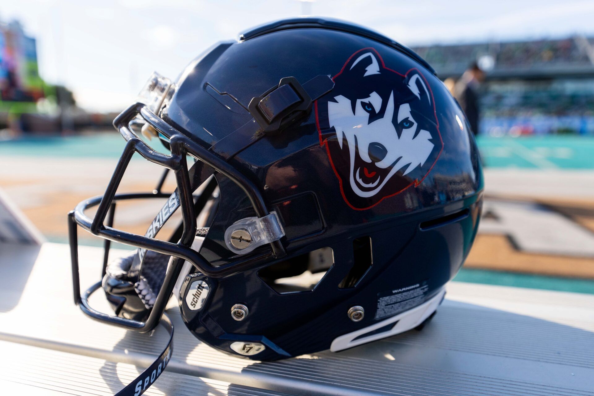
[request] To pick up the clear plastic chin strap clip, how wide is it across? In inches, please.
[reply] 0.9
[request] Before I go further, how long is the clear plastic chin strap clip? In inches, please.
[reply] 1.8
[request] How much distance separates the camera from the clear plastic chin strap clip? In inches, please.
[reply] 16.6
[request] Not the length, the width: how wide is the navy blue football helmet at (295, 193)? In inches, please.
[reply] 10.7
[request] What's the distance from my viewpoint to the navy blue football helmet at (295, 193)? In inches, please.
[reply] 17.0
